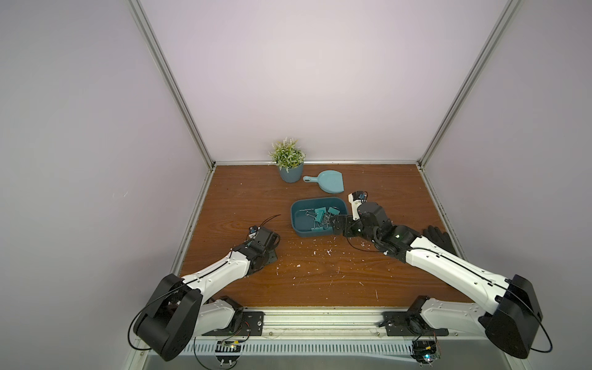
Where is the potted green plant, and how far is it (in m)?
(286, 154), 1.029 m
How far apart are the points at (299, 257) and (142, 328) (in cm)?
55.5
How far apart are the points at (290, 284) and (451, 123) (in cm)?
99.9
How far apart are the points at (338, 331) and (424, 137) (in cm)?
95.4
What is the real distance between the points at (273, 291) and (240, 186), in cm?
54.0
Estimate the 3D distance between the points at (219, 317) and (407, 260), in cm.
50.6
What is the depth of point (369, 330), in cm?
73.8
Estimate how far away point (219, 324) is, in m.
0.603
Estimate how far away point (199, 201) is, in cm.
114.1
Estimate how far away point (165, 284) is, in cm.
44.5
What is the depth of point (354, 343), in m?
0.715
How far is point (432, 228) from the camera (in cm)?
96.4
